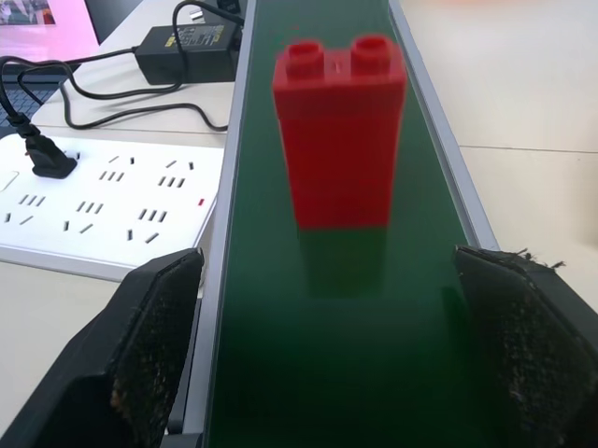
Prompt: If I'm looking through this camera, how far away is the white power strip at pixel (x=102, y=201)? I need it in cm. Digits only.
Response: 22

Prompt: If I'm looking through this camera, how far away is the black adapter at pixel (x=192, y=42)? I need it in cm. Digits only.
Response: 33

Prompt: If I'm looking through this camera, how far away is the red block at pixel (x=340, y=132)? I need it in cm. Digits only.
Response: 10

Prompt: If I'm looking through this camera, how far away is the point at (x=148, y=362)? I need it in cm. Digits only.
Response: 7

